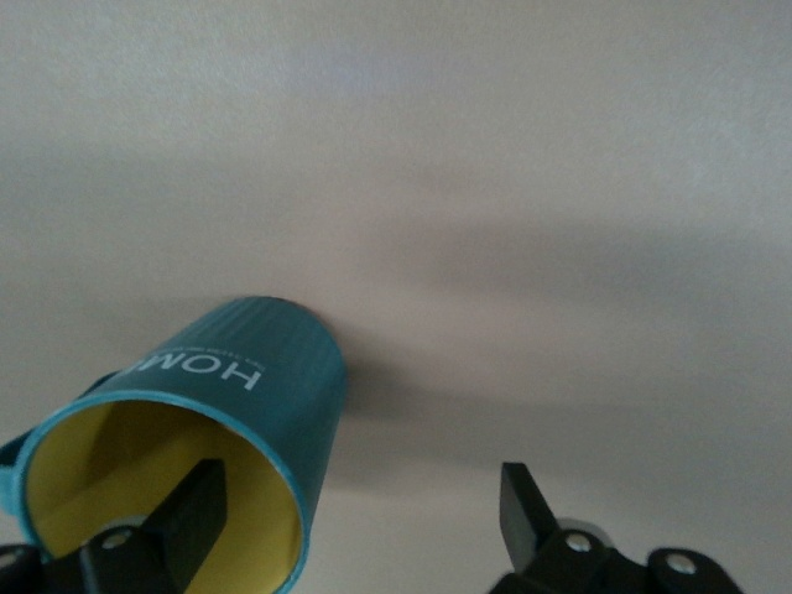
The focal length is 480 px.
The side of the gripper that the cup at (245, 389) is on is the left.
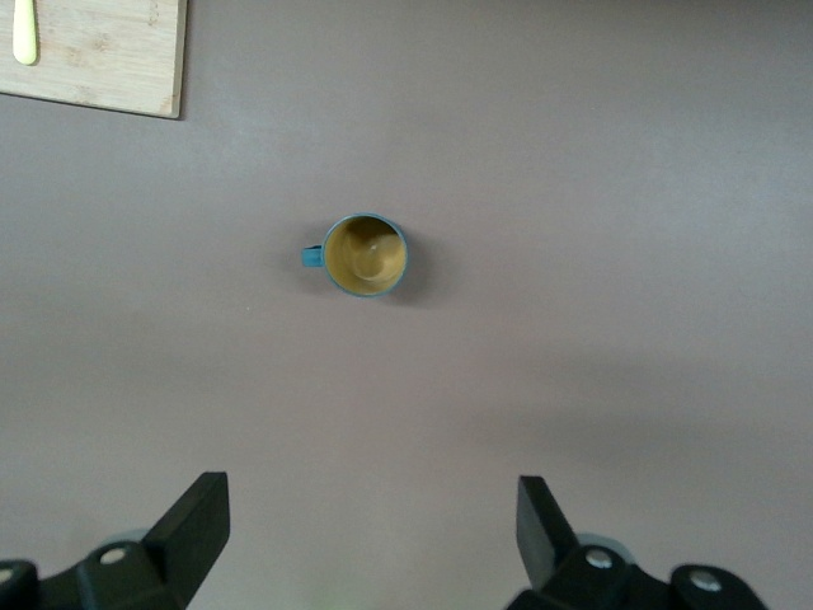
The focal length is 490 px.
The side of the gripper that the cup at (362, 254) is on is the left.
